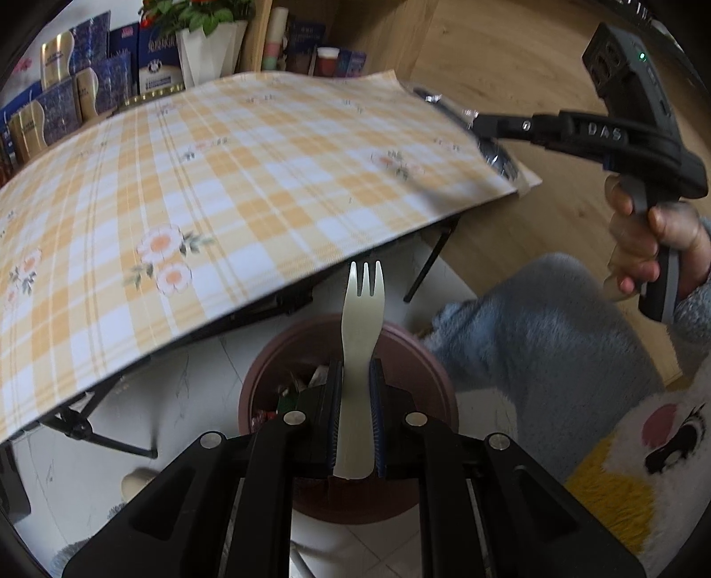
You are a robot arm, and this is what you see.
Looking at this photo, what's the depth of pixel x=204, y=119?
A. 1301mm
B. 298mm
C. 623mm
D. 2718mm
B.
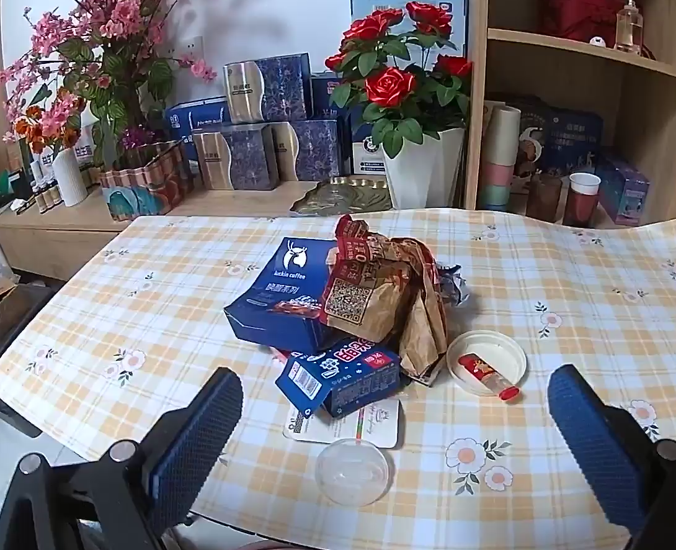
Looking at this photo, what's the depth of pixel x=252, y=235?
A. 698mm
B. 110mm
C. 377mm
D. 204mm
A.
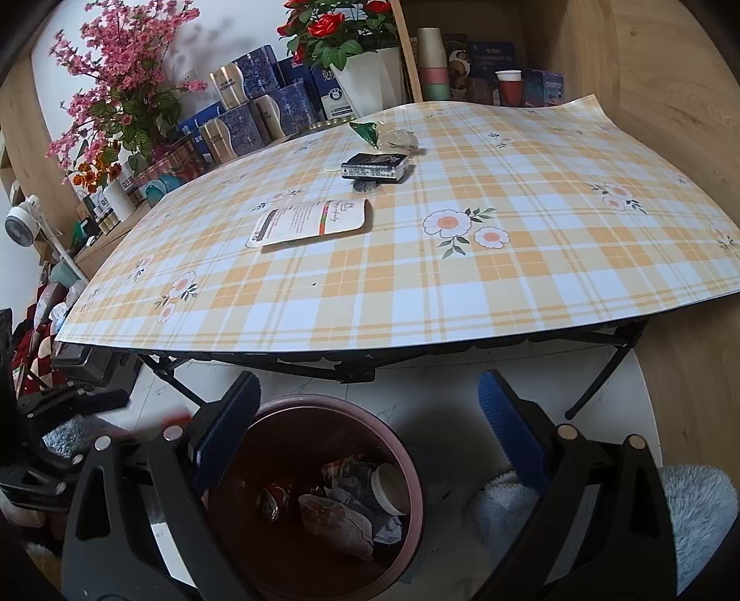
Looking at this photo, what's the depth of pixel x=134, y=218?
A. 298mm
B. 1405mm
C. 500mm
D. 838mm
D.
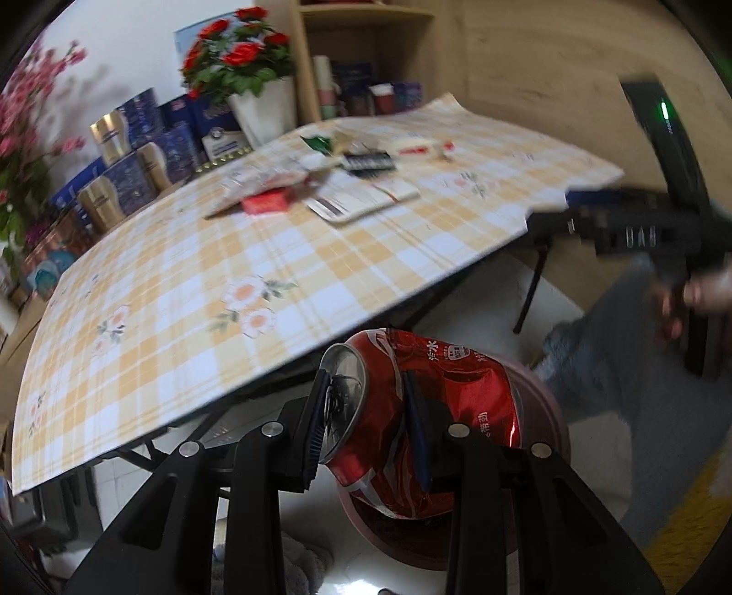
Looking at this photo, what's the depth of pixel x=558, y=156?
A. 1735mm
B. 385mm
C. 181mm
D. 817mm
B.
